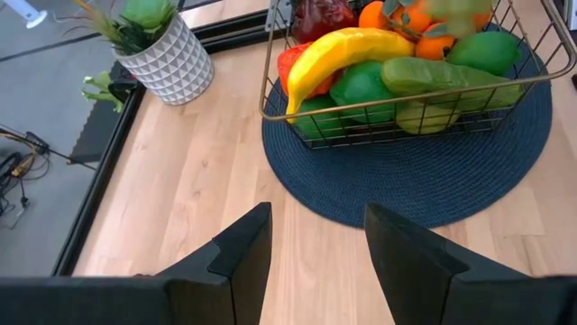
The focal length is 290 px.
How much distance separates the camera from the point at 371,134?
393mm

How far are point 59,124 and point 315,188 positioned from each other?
2.69m

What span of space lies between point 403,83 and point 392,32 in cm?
8.5

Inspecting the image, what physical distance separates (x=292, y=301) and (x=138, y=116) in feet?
1.57

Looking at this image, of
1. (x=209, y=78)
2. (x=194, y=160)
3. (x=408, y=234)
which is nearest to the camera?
(x=408, y=234)

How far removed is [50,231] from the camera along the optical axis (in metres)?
1.76

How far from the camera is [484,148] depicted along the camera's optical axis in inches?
13.57

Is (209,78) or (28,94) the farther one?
(28,94)

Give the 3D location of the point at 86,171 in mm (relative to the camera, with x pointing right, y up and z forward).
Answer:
(-1358, -38, 1920)

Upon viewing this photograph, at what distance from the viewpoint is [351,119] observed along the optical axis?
1.087 feet

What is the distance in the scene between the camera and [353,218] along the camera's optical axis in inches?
13.94

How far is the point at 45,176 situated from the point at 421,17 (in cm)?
255.3

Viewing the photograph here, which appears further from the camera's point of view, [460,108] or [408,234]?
[460,108]

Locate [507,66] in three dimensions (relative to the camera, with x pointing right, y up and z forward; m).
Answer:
(0.220, 0.101, 0.294)

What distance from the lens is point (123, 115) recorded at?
0.58 meters

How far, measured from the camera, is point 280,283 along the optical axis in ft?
1.15

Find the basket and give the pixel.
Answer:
(397, 135)

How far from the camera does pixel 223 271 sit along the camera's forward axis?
58 mm
